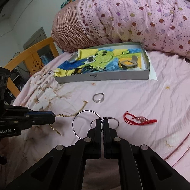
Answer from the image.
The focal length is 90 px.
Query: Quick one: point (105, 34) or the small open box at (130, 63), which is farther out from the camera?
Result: point (105, 34)
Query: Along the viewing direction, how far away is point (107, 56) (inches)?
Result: ~14.8 inches
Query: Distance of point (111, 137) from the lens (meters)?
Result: ~0.082 meters
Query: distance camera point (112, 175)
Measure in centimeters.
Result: ~9.2 centimeters
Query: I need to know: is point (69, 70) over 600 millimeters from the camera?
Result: no
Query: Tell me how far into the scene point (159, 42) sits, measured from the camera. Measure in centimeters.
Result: ~24.9 centimeters
